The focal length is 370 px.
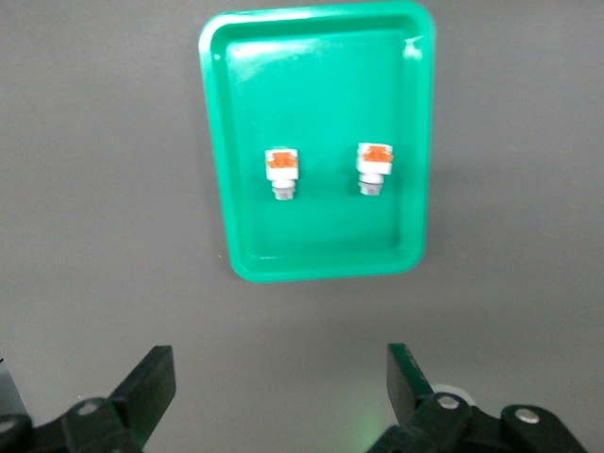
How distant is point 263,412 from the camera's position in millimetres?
629

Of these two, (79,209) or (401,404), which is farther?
(79,209)

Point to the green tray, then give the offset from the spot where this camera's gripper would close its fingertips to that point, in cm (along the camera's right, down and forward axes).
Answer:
[321,265], offset (3.3, -1.3, 34.8)

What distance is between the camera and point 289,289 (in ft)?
1.784

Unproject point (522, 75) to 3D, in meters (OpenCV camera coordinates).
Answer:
(0.269, -0.192, 0.447)

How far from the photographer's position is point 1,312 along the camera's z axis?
0.545 m

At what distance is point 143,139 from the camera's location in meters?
0.462

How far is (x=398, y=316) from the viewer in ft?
1.857

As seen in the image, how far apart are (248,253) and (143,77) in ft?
0.838

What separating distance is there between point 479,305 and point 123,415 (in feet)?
1.838

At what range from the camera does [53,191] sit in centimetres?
48.2

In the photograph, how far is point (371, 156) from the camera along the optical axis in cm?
44.8

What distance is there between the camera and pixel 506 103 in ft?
1.506

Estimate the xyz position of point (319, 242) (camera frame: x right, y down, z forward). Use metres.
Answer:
(0.021, 0.016, 0.518)

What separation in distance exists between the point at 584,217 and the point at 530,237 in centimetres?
7.8

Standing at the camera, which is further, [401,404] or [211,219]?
[211,219]

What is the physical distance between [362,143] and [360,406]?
447 millimetres

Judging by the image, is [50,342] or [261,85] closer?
[261,85]
